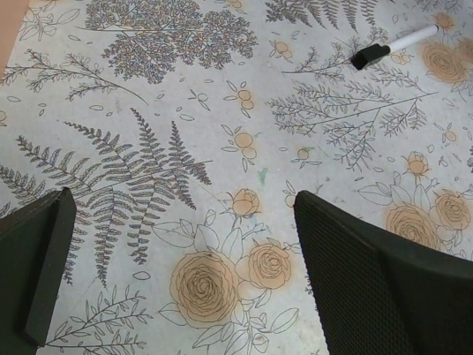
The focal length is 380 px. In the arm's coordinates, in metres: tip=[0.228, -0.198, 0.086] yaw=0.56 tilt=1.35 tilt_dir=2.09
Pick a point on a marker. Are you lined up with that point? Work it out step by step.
Marker: pixel (374, 52)
Going straight down, the gripper lands at: (156, 241)
Error right in the image: about 0.167 m
Error up in the image: about 0.155 m
Image right, in the arm's axes = (cos(yaw), sin(yaw)) = (cos(0.56), sin(0.56)) = (0.847, 0.531)
Image up, in the arm's axes = (-sin(yaw), cos(yaw)) = (-0.531, 0.847)
Move = error right * image right + error up * image up = 0.167 * (0.847, 0.531) + 0.155 * (-0.531, 0.847) = (0.059, 0.220) m
New position = tip + move = (0.228, -0.198) + (0.059, 0.220) = (0.287, 0.022) m
Distance to move = sqrt(0.059^2 + 0.220^2) = 0.228 m
Lined up (within 0.02 m)? 0.228 >= 0.02, so no
